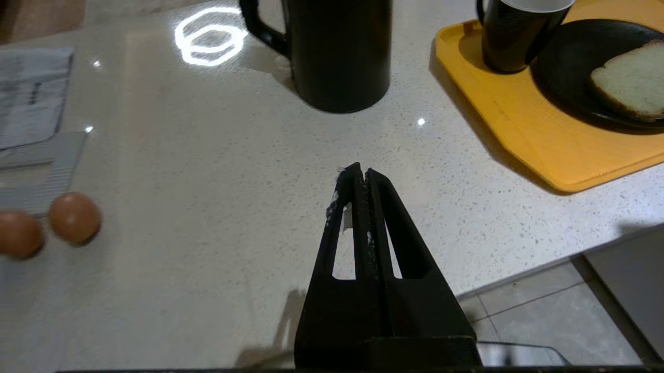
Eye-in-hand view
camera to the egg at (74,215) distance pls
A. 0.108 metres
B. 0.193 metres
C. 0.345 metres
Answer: C
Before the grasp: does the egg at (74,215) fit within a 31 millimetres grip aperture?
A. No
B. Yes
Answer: A
